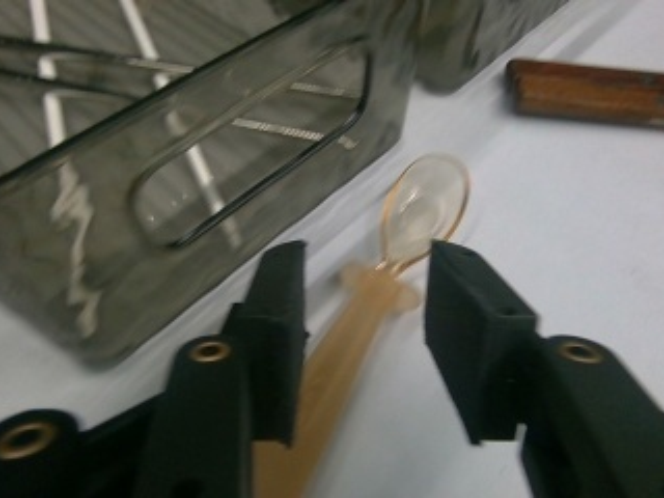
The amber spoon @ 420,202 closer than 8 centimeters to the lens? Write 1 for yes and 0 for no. 0
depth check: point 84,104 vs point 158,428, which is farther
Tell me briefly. Point 84,104, I'd say.
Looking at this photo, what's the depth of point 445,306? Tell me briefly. Depth: 9.0 centimeters.
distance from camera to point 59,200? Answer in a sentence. I'd say 8.7 centimeters.
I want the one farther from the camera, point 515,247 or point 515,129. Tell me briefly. Point 515,129, by depth.
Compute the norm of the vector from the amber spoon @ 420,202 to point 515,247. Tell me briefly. 3.9 centimeters or so.
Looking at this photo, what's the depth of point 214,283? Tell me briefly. About 15.1 centimeters.
